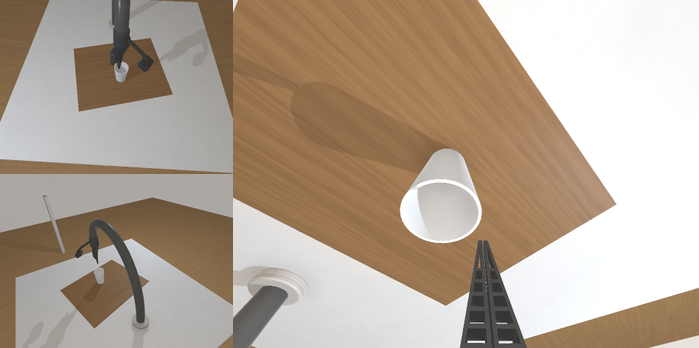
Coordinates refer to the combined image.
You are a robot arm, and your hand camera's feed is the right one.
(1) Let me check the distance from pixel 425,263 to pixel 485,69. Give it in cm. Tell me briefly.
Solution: About 33.9 cm apart.
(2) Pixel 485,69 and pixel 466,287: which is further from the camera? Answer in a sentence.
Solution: That would be pixel 466,287.
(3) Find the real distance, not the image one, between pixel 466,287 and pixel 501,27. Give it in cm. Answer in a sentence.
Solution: The distance is about 44.9 cm.
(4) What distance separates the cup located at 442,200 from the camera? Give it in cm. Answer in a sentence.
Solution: That's 22.5 cm.
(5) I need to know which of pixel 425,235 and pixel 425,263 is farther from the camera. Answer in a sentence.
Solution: The farther one is pixel 425,263.
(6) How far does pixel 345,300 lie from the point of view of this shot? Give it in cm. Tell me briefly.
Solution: Maybe 39.6 cm.
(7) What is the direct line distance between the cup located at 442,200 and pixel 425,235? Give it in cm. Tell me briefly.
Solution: roughly 5.6 cm
